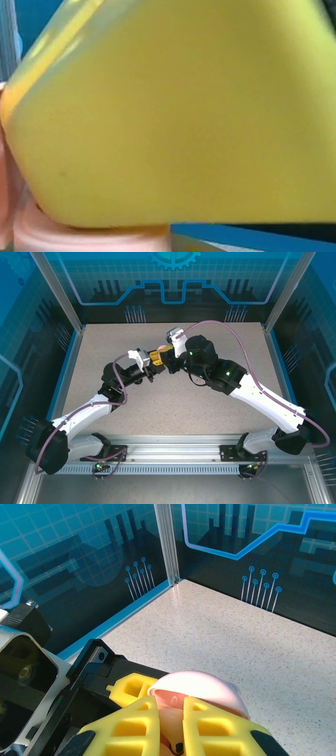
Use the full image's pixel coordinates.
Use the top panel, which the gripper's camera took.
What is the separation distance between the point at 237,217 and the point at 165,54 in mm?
19

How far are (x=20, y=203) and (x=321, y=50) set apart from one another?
0.045 m

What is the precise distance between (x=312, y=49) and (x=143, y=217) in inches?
1.02

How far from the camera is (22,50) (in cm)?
83.8

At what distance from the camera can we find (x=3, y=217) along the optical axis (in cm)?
6.7

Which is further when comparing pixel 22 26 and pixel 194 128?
pixel 22 26

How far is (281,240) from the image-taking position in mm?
776

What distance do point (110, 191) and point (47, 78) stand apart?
1.5 centimetres

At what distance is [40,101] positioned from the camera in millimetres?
53

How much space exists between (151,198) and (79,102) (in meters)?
0.013

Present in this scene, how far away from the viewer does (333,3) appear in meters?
0.043

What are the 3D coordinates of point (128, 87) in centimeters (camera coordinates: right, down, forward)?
(-0.4, -0.4, 4.9)

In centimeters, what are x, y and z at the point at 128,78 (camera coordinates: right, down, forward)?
(-0.4, -0.5, 4.9)

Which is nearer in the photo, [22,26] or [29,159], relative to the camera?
[29,159]

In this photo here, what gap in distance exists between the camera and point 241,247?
2.482 ft

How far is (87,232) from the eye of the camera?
0.061m

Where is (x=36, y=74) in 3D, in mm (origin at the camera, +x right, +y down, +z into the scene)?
(-17, -7, 63)

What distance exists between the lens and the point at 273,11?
4.2 cm

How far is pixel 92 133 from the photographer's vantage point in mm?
52
